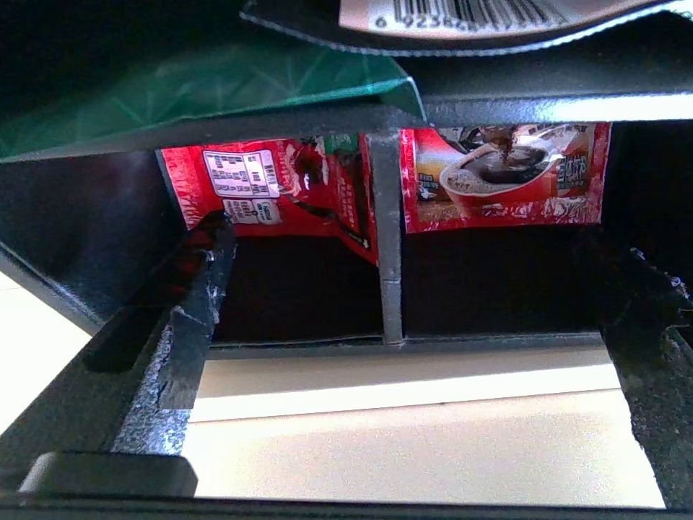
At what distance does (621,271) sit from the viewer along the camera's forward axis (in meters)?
0.107

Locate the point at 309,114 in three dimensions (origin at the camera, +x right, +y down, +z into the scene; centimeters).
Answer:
(-0.5, -2.1, 6.9)

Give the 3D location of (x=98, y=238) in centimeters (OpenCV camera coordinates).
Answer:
(-6.7, -0.6, 12.7)

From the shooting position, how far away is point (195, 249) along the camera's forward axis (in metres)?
0.122

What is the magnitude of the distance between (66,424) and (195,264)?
0.161 ft

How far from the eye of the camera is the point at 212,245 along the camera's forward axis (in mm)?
121

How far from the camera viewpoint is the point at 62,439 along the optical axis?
0.225ft

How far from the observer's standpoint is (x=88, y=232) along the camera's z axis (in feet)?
0.403

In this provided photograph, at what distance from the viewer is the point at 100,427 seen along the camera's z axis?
0.070 m

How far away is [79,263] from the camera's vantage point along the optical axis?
120mm

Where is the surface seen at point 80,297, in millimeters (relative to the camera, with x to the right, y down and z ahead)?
(-68, 10, 121)

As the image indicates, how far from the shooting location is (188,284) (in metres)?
0.106

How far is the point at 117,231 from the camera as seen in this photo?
0.443ft
